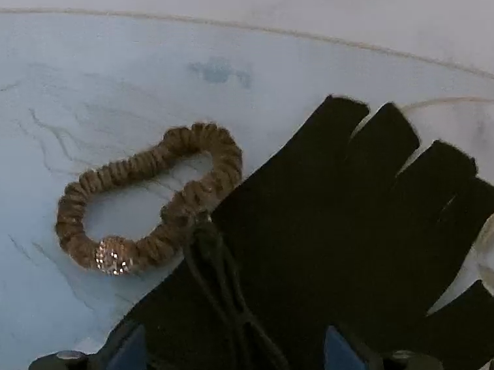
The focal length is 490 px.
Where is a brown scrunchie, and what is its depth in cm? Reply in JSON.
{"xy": [115, 255], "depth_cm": 17.9}
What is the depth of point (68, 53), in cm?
25.2
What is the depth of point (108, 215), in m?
0.20
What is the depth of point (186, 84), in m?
0.24
